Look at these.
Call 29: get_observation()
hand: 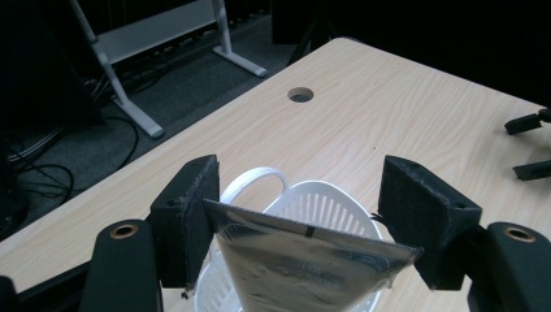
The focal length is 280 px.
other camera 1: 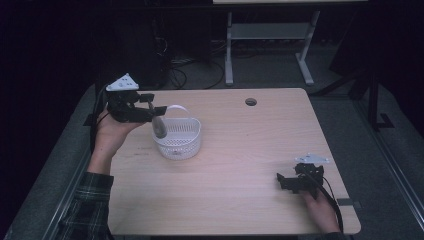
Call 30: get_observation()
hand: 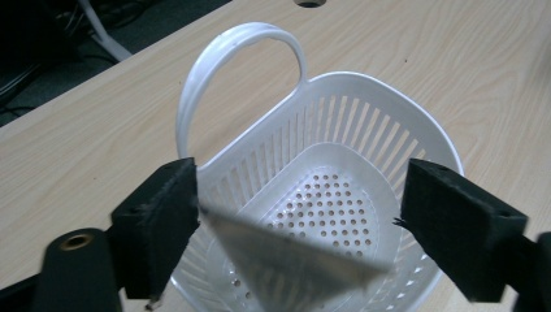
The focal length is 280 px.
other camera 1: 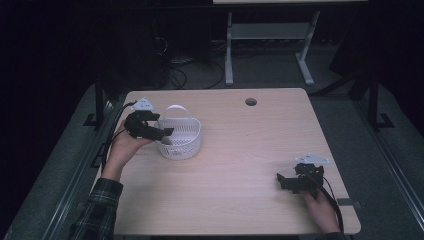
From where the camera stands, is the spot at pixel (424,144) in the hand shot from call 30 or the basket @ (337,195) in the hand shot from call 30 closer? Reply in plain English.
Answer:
That's the spot at pixel (424,144) in the hand shot from call 30.
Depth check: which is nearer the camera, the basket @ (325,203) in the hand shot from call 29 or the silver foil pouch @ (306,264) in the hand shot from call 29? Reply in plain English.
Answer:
The silver foil pouch.
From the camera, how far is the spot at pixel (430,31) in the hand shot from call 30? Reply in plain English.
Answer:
The depth is 37.2 cm.
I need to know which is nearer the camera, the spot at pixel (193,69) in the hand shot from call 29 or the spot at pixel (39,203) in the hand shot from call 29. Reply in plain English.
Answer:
The spot at pixel (39,203) in the hand shot from call 29 is closer to the camera.
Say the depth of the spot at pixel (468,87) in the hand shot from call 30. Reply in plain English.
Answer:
Maybe 31.6 cm.
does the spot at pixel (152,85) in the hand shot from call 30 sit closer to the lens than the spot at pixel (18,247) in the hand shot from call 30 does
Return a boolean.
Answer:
false
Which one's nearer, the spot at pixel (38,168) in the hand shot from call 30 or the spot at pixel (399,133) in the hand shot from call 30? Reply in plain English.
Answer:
The spot at pixel (399,133) in the hand shot from call 30 is closer.
